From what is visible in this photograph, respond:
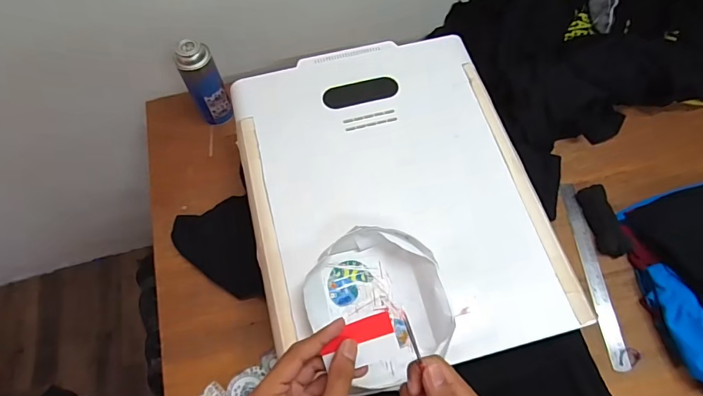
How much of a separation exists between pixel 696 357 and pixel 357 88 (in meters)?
0.649

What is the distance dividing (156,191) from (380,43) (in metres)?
0.488

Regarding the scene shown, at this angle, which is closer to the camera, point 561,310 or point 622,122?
point 561,310

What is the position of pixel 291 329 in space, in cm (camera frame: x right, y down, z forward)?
(-7.6, 16.5, 53.8)

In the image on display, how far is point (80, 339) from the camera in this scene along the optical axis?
1438 mm

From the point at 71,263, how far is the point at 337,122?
57.48 inches

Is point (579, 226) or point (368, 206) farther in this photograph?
point (579, 226)

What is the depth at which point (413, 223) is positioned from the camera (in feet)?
1.973

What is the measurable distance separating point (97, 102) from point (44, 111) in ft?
0.652

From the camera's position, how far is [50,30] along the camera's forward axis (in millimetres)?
1659

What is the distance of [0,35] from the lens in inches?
59.72

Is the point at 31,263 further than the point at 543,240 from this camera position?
Yes

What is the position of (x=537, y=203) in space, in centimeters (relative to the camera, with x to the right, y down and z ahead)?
(26.5, 0.7, 61.1)

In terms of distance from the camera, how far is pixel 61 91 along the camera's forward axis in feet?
5.603

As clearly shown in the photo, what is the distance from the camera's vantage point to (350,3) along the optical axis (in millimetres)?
816

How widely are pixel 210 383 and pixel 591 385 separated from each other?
557mm

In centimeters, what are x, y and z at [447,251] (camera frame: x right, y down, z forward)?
(13.0, 7.2, 58.0)

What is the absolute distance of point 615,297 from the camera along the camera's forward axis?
2.362 feet

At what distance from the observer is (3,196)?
1.556 meters

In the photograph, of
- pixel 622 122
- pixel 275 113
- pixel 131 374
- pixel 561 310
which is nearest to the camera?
pixel 561 310

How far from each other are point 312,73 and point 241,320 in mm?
419

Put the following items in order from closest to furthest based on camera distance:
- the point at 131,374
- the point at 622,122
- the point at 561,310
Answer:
1. the point at 561,310
2. the point at 622,122
3. the point at 131,374

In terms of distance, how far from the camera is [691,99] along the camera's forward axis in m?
0.863
